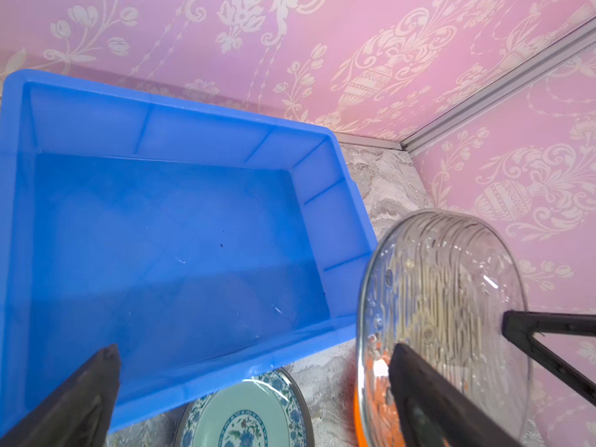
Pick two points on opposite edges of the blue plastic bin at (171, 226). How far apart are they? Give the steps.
Actual span ≈ 24.5 cm
Edges: (150, 416), (191, 101)
Apparent span = √((191 - 150)² + (416 - 101)²) = 318 px
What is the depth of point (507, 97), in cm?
62.6
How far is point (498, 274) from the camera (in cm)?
20.0
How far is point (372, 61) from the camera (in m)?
0.465
